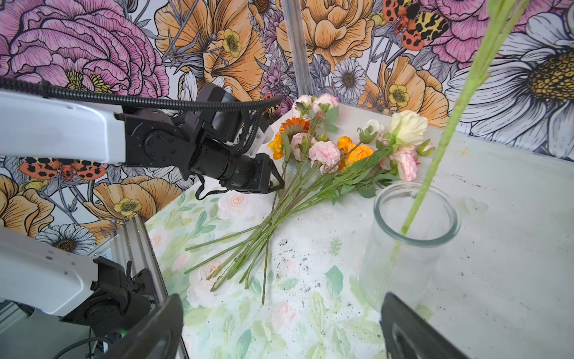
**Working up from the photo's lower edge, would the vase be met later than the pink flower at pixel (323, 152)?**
no

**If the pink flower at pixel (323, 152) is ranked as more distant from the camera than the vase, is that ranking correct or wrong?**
correct

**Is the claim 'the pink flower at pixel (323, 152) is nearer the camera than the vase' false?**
yes

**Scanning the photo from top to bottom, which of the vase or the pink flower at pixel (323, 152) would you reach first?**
the pink flower

